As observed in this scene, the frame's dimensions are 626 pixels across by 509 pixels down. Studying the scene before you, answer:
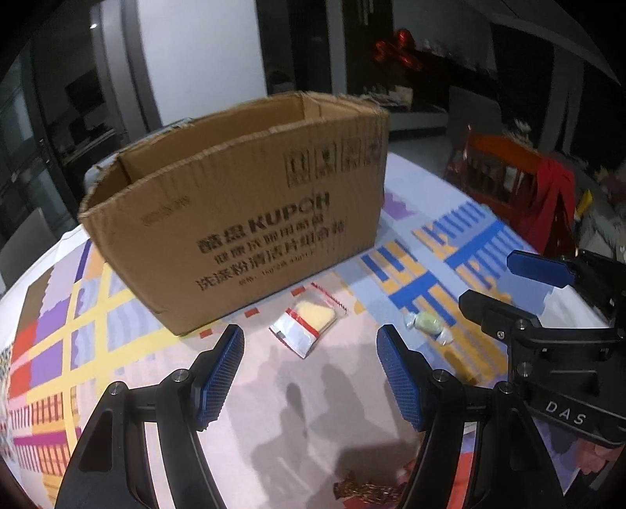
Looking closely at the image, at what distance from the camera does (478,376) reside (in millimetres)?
156

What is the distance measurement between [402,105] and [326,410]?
2.628 meters

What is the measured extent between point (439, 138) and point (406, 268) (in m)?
3.171

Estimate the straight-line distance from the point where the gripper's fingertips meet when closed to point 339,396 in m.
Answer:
0.077

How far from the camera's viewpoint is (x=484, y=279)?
0.724ft

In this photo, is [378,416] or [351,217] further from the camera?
[351,217]

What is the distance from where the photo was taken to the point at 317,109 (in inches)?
8.98

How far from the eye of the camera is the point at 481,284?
21.7cm

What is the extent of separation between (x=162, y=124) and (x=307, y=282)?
48.96 inches

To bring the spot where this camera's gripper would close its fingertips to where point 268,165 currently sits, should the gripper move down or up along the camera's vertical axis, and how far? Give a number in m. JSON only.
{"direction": "up", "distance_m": 0.096}

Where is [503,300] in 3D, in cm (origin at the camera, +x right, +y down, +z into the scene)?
(21.3, 3.8, 20.0)

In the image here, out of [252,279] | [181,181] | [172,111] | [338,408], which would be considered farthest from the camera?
[172,111]

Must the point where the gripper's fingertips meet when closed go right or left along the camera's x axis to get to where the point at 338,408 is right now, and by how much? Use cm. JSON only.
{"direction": "right", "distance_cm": 2.2}

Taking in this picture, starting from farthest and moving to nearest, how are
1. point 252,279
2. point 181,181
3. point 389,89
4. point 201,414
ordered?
point 389,89 → point 252,279 → point 181,181 → point 201,414

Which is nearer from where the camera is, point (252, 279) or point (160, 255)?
point (160, 255)

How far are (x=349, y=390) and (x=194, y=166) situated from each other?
186mm

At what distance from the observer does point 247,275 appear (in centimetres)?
19.3

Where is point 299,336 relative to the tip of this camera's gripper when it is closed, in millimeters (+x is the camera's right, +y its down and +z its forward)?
(-8, 24, 66)

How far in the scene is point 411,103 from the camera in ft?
6.518

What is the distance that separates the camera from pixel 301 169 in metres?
0.149

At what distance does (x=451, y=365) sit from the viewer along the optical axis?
16.9 cm

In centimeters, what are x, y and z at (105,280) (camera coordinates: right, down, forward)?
(-30.7, 2.2, 26.4)

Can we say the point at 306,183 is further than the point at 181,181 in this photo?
Yes

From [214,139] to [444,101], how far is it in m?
3.402

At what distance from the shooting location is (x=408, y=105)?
6.419 feet

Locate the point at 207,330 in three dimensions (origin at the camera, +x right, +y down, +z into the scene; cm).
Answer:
(-9.7, 6.1, 21.0)

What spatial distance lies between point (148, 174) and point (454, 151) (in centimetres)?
166.4
